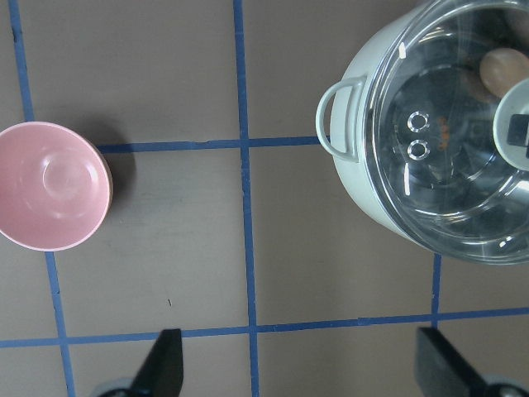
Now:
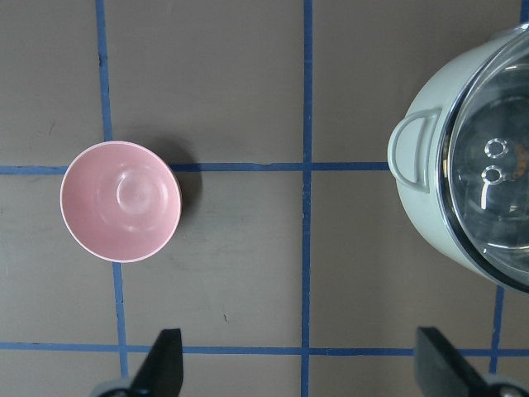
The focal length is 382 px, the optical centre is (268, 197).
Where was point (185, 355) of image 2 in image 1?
[132, 342]
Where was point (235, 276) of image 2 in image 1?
[177, 259]
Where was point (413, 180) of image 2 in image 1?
[343, 150]
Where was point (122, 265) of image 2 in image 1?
[55, 255]
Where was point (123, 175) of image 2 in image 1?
[47, 159]
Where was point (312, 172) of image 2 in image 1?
[250, 148]
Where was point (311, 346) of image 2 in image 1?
[258, 324]
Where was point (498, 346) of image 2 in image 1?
[438, 310]
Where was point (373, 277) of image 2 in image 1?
[316, 251]
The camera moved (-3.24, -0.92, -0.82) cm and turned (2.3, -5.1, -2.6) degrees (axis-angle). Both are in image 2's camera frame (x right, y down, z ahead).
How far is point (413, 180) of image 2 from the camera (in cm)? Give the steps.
In image 1: (343, 150)
Lens distortion: small
With the camera's turn undone = (343, 150) rotated by (-2.3, 5.1, 2.6) degrees = (380, 169)
Disparity in x = 380 - 413 = -33 px
Pixels from centre = 380 - 268 = 112 px
Depth = (focal length × move right - pixels from centre × move ahead) / disparity = (382 × (-3.24) - 112 × (-0.82)) / (-33) = (-1237.68 - (-91.84)) / (-33) = -1145.84 / (-33) = 34.7 cm
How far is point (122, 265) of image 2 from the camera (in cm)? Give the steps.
In image 1: (55, 255)
Lens distortion: small
With the camera's turn undone = (55, 255) rotated by (-2.3, 5.1, 2.6) degrees = (94, 259)
Disparity in x = 94 - 122 = -28 px
Pixels from centre = 94 - 268 = -174 px
Depth = (focal length × move right - pixels from centre × move ahead) / disparity = (382 × (-3.24) - (-174) × (-0.82)) / (-28) = (-1237.68 - 142.68) / (-28) = -1380.36 / (-28) = 49.3 cm
